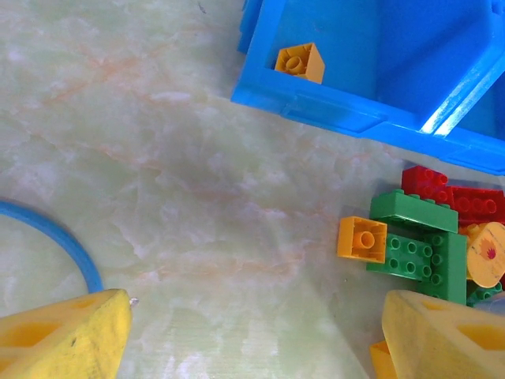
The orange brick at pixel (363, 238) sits 18 cm from the gripper's fingertips.
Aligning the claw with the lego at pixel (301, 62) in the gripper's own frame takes 3 cm right and 4 cm up.
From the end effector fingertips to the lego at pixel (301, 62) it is 21 cm.
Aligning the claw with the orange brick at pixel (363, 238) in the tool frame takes 9 cm right and 8 cm down.
